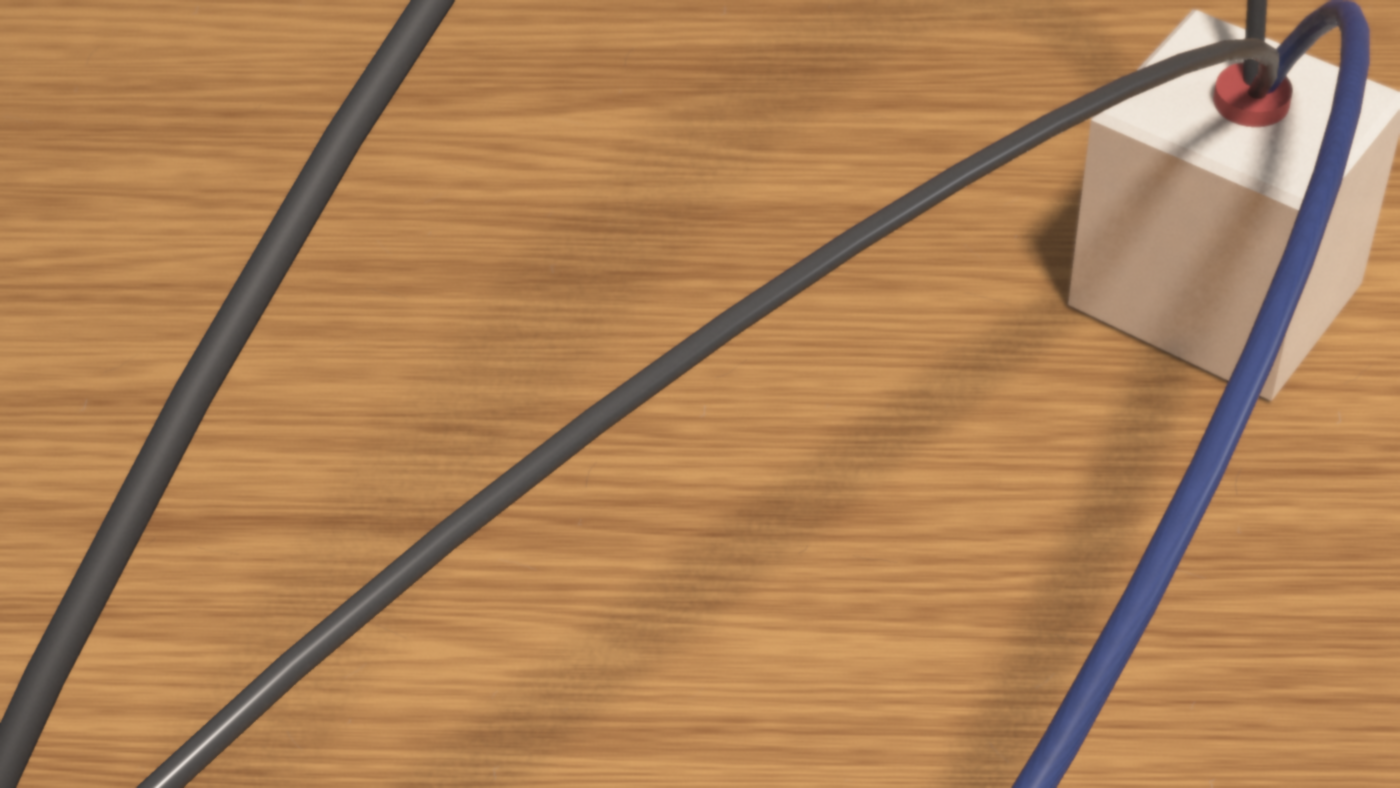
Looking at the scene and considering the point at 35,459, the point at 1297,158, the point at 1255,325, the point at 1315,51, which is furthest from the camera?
the point at 1315,51

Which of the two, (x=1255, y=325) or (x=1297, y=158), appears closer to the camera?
(x=1255, y=325)

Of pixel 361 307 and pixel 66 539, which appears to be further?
pixel 361 307

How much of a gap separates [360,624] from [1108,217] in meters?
0.307

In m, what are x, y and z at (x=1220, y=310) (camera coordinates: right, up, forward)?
(0.131, 0.021, 0.597)

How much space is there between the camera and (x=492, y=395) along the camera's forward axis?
61.9cm

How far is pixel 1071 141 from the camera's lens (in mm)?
677

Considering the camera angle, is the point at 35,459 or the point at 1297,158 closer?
the point at 1297,158

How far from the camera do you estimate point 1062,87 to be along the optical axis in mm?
693

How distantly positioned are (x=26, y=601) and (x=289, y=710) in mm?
76

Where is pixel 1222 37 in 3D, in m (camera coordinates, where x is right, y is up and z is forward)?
(0.132, 0.090, 0.599)

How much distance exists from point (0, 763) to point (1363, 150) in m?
0.394

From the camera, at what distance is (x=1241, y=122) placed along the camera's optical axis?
0.576 metres

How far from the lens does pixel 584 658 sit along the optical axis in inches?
22.13

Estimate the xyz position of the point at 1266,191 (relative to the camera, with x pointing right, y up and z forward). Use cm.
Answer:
(13.4, 4.8, 56.3)

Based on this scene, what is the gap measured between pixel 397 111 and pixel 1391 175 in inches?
11.18

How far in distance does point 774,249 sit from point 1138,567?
0.273 metres

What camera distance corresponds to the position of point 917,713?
0.549 metres

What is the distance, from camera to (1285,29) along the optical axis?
707 mm

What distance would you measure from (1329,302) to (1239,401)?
8.39 inches

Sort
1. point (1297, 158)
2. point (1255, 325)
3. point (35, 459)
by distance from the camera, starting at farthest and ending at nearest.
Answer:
point (35, 459) > point (1297, 158) > point (1255, 325)

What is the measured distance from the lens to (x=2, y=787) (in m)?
0.278

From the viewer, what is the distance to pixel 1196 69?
496mm
